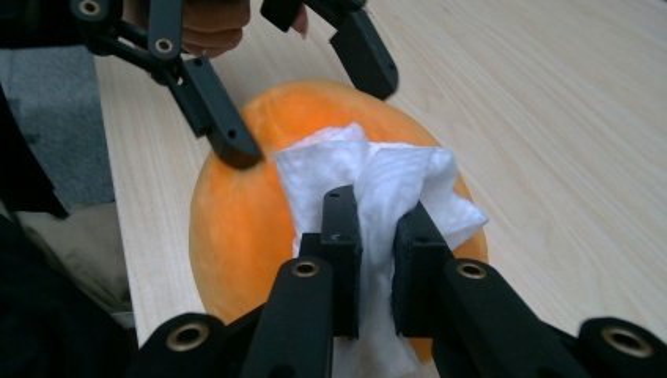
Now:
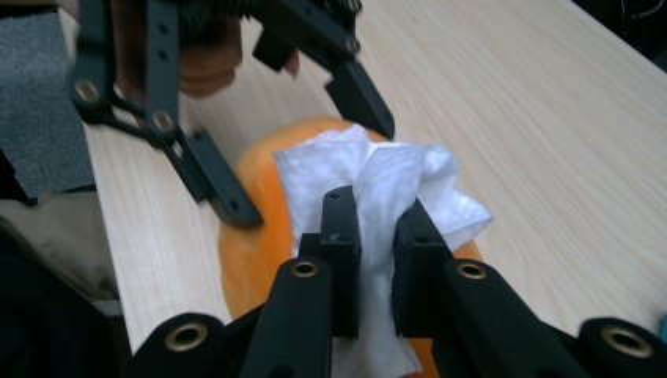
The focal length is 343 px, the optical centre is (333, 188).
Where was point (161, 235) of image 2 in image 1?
[177, 241]
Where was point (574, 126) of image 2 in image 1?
[642, 111]
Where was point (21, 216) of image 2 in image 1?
[48, 227]
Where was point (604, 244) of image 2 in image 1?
out of view
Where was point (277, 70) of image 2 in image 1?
moved
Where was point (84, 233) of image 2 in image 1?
[108, 244]
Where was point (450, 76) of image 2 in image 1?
[489, 65]
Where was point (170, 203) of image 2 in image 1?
[187, 208]
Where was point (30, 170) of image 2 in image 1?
[78, 190]
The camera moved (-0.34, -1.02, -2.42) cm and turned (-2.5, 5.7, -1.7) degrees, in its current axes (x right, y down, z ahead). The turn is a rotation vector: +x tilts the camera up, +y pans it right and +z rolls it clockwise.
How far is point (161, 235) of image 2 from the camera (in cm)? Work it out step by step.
Same point in image 1: (177, 241)
Lens distortion: small
With the camera's turn undone = (177, 241) rotated by (2.5, -5.7, 1.7) degrees = (133, 223)
Shift in x = 133 - 161 = -28 px
Pixels from centre = 133 - 333 = -200 px
Depth = (focal length * move right - pixels from centre * move ahead) / shift = (343 * (-0.34) - (-200) * (-2.42)) / (-28) = (-116.62 - 484) / (-28) = -600.62 / (-28) = 21.5 cm
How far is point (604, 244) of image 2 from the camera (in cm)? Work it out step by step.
Same point in image 1: out of view, so can't triangulate
Depth by eye: about 26.6 cm
